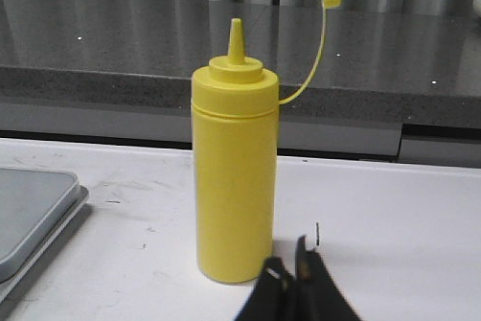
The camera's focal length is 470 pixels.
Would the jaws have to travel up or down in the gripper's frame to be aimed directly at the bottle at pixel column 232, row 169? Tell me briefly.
You'd move down.
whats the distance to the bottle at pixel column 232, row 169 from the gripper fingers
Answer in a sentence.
The gap between the jaw tips and the bottle at pixel column 232, row 169 is about 21.8 cm.
